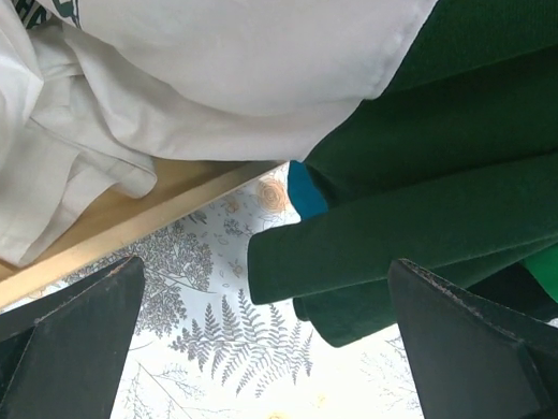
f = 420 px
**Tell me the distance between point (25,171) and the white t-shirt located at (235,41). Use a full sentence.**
The 3D distance between point (25,171) and the white t-shirt located at (235,41) comes to 22.7 centimetres.

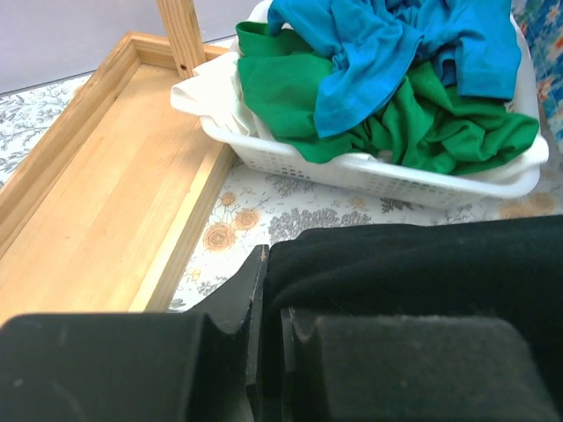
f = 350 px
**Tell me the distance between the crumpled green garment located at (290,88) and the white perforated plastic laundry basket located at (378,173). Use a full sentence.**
The 3D distance between the crumpled green garment located at (290,88) and the white perforated plastic laundry basket located at (378,173) comes to 12.0 centimetres.

